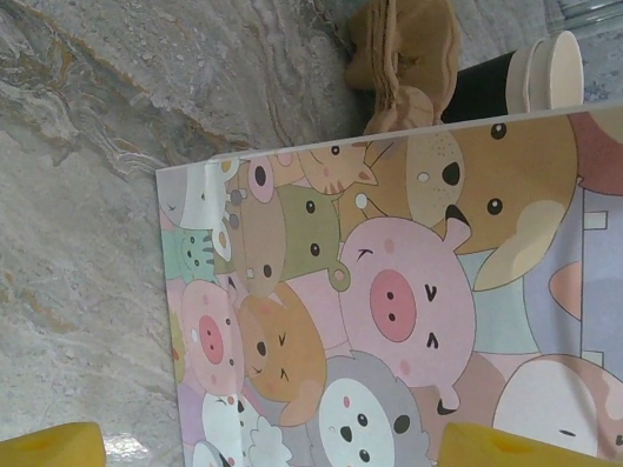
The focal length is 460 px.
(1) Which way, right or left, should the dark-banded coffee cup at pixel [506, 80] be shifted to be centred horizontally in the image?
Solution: Left.
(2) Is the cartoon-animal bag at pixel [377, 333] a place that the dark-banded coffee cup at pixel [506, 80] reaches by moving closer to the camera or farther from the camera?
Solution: Closer.
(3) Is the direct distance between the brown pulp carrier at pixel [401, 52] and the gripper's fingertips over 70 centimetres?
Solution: Nope.
